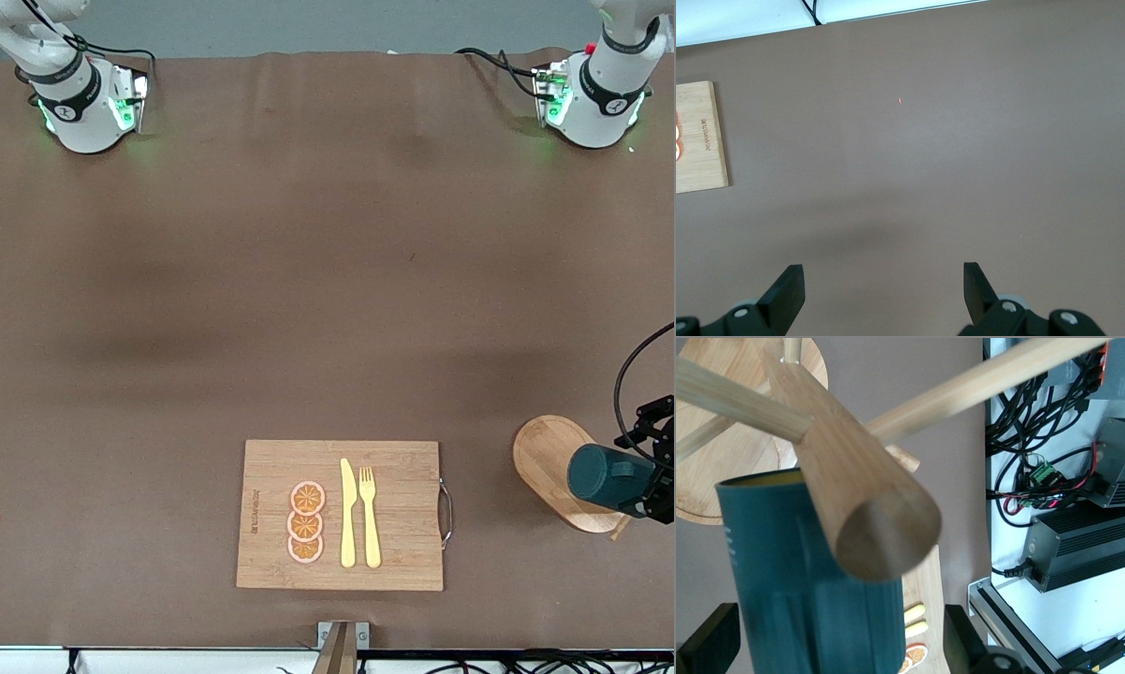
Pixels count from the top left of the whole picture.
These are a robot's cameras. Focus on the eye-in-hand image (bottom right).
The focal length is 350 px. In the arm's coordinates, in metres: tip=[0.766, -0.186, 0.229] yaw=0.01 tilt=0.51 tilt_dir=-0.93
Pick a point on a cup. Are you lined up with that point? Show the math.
Cup: pixel (817, 597)
Spot straight below the gripper: (782, 457)
Error right in the picture ≈ -0.014 m (measured parallel to the ground, though from here the point appears right of the landing spot)
Error up in the picture ≈ 0.057 m (measured parallel to the ground, though from here the point appears below the landing spot)
Picture right, in the arm's axes = (cos(yaw), sin(yaw)) = (cos(0.01), sin(0.01)) = (1.000, 0.010)
Picture up, in the arm's axes = (-sin(yaw), cos(yaw)) = (-0.010, 1.000)
Move = error right · picture right + error up · picture up = -0.014 · (1.000, 0.010) + 0.057 · (-0.010, 1.000) = (-0.015, 0.057) m
New position = tip + move = (0.766, -0.186) + (-0.015, 0.057) = (0.751, -0.129) m
Distance to move = √((-0.015)² + 0.057²) = 0.059 m
Lined up (within 0.02 m)? 0.059 ≥ 0.02, so no
